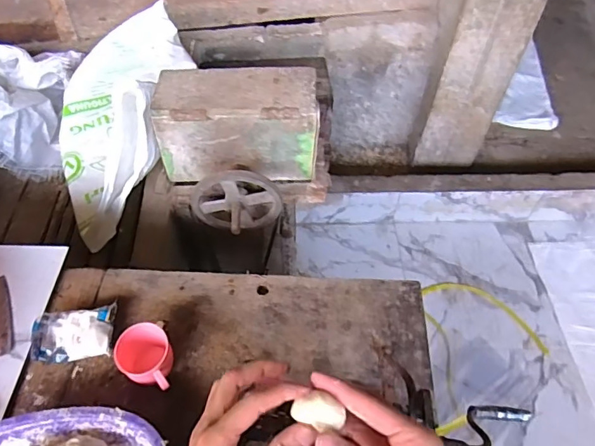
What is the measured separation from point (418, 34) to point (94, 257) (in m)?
1.346

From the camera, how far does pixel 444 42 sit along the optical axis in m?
1.644

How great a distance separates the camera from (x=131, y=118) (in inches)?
43.78

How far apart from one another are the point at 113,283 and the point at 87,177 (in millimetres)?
580

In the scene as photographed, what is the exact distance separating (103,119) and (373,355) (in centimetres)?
102.7

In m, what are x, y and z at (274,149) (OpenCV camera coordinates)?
(-0.054, -0.167, 1.054)

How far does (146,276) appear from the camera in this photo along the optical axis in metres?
0.796

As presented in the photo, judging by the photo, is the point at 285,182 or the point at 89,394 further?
the point at 285,182

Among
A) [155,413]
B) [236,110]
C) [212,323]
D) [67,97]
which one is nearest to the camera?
[155,413]

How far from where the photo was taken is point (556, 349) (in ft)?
5.353

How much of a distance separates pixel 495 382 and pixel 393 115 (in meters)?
1.068

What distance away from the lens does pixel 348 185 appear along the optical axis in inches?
68.68

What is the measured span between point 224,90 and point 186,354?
55.0 cm

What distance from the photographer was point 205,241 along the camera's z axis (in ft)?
4.013

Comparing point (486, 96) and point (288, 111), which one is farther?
point (486, 96)

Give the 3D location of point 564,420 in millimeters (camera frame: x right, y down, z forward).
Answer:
(772, 572, 1499)

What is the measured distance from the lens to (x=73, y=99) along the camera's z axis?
53.64 inches

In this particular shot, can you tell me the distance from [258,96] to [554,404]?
1.287 meters

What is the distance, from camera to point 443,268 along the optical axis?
1778mm

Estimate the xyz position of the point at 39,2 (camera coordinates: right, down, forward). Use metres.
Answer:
(-0.887, -0.760, 1.501)

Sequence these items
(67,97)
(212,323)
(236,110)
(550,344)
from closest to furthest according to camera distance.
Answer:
1. (212,323)
2. (236,110)
3. (67,97)
4. (550,344)

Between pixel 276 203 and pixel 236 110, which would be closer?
pixel 236 110

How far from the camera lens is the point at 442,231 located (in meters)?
1.881
